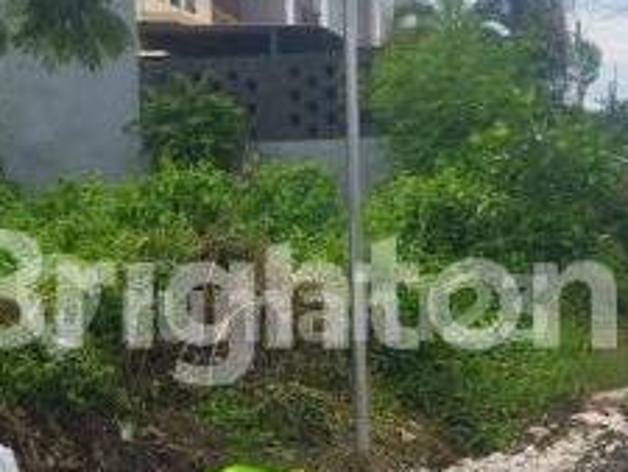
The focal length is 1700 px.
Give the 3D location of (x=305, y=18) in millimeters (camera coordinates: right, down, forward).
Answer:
(-178, -4505, 35442)

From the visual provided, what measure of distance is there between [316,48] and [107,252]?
1256 centimetres

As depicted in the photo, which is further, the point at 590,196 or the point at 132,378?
the point at 590,196

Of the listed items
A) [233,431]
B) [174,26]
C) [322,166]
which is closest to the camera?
[233,431]

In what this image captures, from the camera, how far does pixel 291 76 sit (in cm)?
1860

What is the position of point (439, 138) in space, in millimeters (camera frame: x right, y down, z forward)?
(1302, -1011, 17727)

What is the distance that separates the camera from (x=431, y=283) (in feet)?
39.8

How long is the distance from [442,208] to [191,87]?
3788 mm

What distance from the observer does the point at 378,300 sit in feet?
34.7

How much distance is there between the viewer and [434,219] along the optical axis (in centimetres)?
1483

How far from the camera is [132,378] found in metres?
9.24

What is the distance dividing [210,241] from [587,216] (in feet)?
22.4

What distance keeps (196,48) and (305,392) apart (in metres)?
13.4

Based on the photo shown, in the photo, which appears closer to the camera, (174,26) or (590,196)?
(590,196)

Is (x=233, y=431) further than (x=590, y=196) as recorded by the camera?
No

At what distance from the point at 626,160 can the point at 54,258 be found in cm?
1269

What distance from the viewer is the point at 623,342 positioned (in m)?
14.6

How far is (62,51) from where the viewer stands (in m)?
8.23

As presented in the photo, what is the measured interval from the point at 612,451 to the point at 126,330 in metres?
2.77

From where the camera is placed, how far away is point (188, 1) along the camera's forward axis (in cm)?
2708

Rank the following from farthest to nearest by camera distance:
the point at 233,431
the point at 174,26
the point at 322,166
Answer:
the point at 174,26, the point at 322,166, the point at 233,431

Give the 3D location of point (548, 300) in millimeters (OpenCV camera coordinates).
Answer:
(2031, 559, 14757)

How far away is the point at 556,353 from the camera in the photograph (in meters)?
12.7
